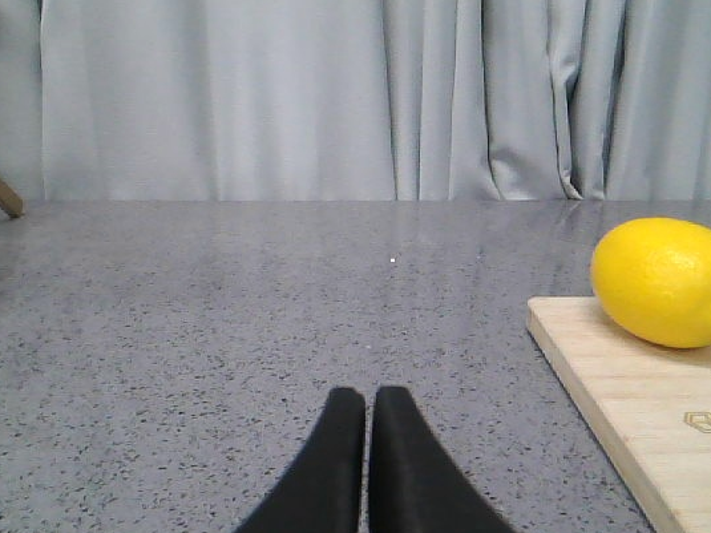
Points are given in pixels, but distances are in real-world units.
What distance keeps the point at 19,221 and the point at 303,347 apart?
1.287 ft

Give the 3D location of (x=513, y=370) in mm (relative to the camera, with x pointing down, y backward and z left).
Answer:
(56, -355, -86)

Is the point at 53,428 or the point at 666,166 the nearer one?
the point at 53,428

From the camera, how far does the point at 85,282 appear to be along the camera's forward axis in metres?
0.480

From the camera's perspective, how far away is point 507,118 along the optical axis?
689 millimetres

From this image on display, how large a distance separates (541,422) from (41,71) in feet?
1.965

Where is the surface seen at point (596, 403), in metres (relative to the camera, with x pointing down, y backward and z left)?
(0.060, -0.290, -0.106)

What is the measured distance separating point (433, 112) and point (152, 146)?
29.7 centimetres

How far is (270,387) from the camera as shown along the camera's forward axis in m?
0.338

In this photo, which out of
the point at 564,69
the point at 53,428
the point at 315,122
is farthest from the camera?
the point at 315,122

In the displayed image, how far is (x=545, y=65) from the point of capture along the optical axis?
2.141 ft

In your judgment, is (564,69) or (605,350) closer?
(605,350)

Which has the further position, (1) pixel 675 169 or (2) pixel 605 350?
(1) pixel 675 169

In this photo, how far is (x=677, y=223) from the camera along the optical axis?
33.6 centimetres

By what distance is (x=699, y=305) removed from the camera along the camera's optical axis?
0.304 m

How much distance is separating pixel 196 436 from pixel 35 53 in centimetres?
52.0

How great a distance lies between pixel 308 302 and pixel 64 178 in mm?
388

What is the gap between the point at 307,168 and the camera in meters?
0.707

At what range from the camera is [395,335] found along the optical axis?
1.300 ft

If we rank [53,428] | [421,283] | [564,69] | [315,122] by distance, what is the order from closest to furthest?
[53,428] → [421,283] → [564,69] → [315,122]

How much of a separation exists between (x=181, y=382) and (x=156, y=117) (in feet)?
1.355

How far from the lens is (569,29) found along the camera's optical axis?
63.7 cm

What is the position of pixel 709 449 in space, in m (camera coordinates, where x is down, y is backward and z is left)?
(0.071, -0.257, -0.138)
